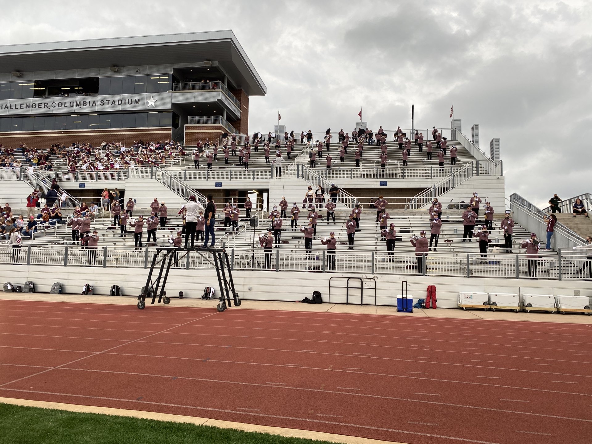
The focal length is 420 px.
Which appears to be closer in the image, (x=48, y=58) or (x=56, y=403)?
(x=56, y=403)

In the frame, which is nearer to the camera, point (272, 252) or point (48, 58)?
point (272, 252)

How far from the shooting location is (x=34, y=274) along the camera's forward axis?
18094 millimetres

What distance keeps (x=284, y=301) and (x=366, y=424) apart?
1146 centimetres

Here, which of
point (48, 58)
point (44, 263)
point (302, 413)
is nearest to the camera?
point (302, 413)

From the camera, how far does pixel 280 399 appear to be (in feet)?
18.0

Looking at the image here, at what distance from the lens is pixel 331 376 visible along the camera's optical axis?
6.53 m

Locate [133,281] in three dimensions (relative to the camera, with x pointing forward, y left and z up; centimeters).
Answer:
(1722, 661, -242)

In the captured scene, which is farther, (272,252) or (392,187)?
(392,187)

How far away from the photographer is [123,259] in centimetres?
1748

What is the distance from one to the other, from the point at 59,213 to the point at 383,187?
20.5 metres

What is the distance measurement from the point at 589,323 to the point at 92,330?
44.3ft

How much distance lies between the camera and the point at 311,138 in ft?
121

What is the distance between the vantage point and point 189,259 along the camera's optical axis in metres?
17.1

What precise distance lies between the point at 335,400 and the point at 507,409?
2.13 metres

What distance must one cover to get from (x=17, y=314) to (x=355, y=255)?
11.0 meters

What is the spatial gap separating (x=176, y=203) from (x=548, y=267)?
22051mm

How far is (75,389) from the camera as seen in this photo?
576cm

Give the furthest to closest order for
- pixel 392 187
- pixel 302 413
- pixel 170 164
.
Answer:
1. pixel 170 164
2. pixel 392 187
3. pixel 302 413

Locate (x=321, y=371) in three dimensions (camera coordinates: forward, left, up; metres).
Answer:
(6.81, -0.41, -2.40)

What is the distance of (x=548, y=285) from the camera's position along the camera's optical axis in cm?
1448

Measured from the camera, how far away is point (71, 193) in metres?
34.5

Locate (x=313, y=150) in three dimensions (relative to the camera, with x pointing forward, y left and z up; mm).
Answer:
(33312, -1397, 5674)
